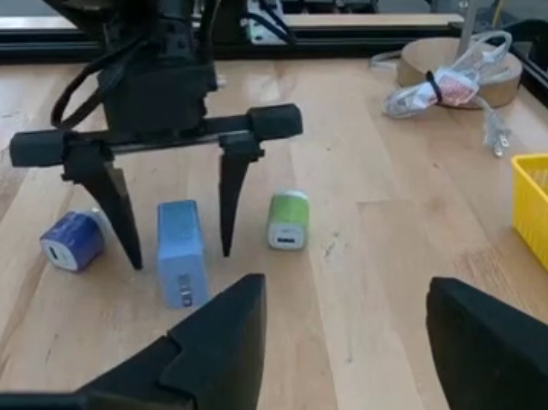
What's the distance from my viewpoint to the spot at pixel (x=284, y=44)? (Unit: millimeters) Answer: I'd say 652mm.
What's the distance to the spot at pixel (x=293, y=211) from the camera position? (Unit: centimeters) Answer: 36.3cm or so.
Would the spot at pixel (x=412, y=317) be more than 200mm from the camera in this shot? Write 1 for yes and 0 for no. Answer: 1
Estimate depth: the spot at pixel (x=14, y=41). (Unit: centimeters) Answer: Roughly 65.0cm.
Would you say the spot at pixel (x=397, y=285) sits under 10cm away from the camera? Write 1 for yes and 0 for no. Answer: 0
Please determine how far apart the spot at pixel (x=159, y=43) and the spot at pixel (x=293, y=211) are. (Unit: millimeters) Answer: It comes to 148mm.
